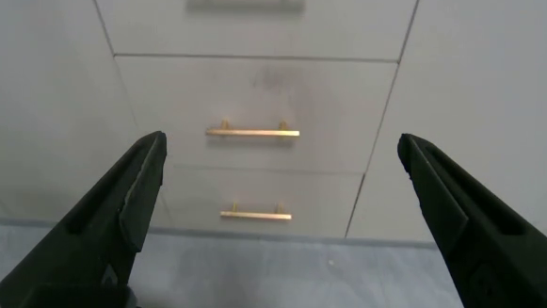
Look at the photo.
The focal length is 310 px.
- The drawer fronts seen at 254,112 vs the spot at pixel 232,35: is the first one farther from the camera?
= Yes.
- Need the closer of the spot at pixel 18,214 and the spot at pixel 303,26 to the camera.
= spot at pixel 303,26
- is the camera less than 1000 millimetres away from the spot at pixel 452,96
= Yes.
